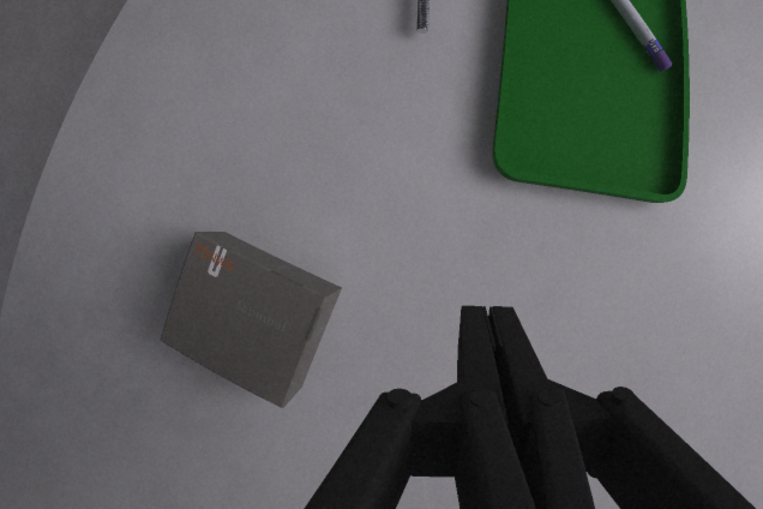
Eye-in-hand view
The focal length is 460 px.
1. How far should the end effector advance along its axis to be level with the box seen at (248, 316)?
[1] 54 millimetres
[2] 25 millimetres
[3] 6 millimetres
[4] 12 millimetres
[1]
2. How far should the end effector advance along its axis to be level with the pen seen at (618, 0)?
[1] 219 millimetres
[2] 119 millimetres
[2]
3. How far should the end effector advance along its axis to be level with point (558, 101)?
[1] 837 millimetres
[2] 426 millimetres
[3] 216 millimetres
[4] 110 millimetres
[4]
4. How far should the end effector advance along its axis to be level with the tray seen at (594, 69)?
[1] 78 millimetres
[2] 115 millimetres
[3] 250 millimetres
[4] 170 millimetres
[2]
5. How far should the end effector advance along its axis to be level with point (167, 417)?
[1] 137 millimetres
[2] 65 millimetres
[2]
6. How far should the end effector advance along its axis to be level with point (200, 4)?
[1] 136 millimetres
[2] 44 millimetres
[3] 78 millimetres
[1]
